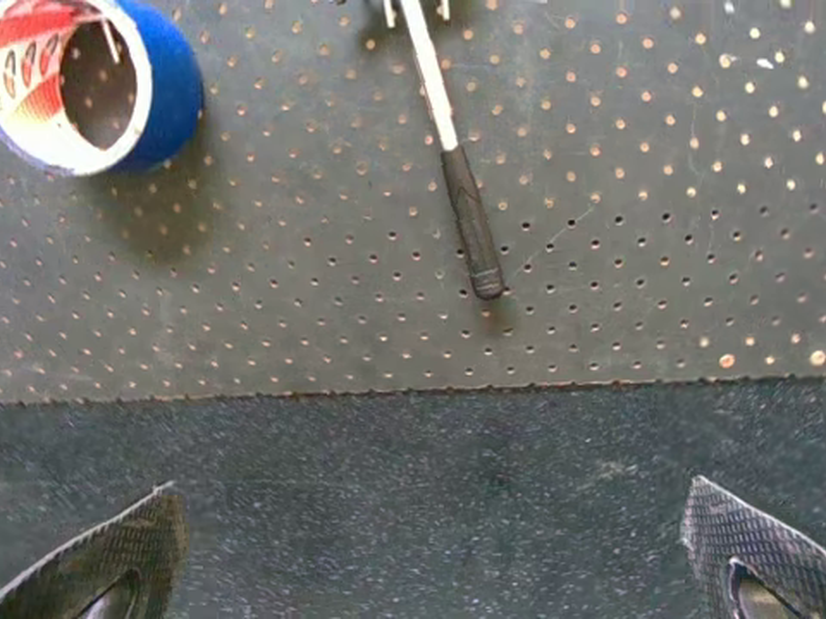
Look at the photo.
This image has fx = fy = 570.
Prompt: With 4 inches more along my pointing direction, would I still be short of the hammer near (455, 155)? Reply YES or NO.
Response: YES

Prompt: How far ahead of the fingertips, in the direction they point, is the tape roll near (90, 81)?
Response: The tape roll near (90, 81) is 26.4 centimetres ahead.

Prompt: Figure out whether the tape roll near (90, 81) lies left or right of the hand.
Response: I'd say left.

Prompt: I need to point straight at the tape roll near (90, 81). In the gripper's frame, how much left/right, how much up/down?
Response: Move the gripper 20.0 centimetres to the left and 4.0 centimetres up.

